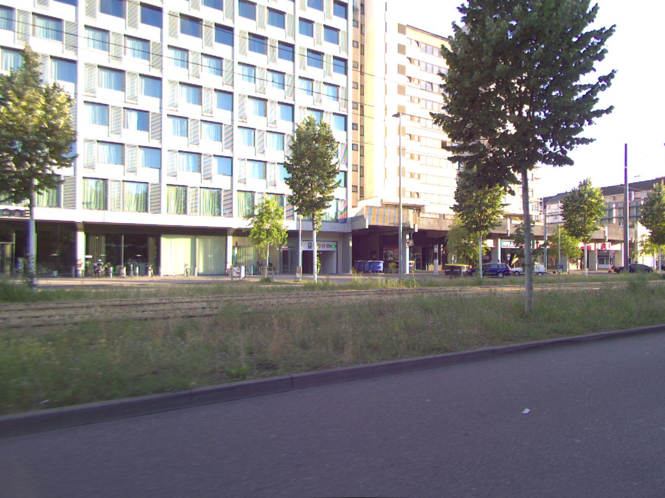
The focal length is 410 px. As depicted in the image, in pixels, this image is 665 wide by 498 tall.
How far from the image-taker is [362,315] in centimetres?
830

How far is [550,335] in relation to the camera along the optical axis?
6434 millimetres

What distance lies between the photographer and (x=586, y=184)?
26610mm

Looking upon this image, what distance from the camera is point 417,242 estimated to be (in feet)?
175

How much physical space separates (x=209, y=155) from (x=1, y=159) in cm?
2400

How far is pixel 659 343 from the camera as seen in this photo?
20.9 feet

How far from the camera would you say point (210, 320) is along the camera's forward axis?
813 cm

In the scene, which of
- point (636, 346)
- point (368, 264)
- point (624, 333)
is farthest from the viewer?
point (368, 264)

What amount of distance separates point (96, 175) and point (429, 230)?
121ft

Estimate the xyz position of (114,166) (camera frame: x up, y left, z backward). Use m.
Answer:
(6.21, 17.06, -33.47)

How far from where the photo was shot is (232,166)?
122ft

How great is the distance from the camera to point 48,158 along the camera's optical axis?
13.9 meters

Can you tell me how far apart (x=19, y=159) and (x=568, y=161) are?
16610 mm

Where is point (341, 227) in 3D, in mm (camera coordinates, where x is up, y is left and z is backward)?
(2108, -914, -41823)

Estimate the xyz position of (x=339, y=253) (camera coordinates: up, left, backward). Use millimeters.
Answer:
(-496, -859, -43899)

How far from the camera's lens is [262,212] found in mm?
31615

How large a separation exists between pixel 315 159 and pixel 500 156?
9.94 m

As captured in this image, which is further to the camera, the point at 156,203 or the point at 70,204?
the point at 156,203

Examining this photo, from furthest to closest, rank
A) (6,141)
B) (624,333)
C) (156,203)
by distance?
(156,203) > (6,141) > (624,333)

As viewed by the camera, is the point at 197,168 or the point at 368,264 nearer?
the point at 197,168

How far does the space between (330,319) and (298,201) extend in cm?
1040

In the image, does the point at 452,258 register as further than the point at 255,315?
Yes

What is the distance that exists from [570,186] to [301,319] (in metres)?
26.8
